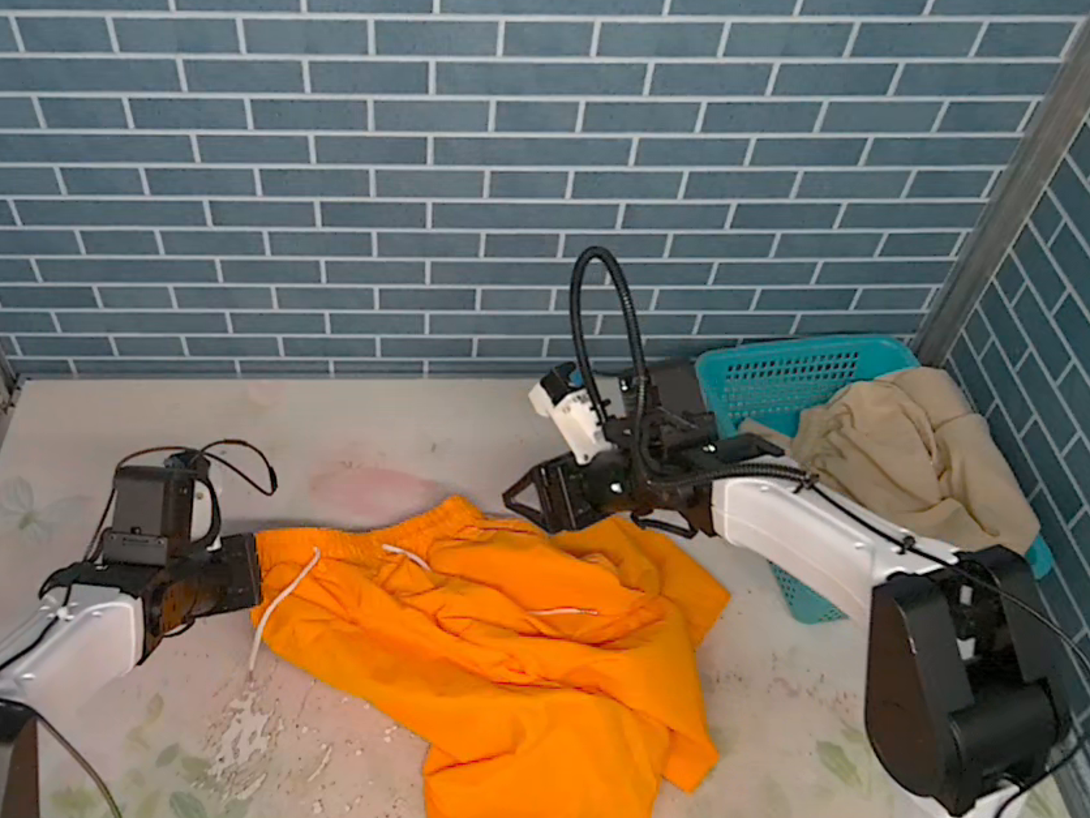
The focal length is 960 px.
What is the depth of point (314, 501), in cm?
113.0
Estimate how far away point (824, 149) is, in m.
1.027
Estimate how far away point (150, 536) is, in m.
0.737
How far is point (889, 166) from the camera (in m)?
1.047
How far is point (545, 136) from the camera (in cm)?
102.0
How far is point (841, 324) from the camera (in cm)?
122.1
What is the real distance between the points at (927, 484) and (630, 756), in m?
0.466
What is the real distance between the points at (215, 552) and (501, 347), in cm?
55.3
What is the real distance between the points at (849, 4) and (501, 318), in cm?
49.4
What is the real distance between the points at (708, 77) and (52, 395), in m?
0.868
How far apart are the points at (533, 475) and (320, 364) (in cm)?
48.7
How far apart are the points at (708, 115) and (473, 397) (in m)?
0.434
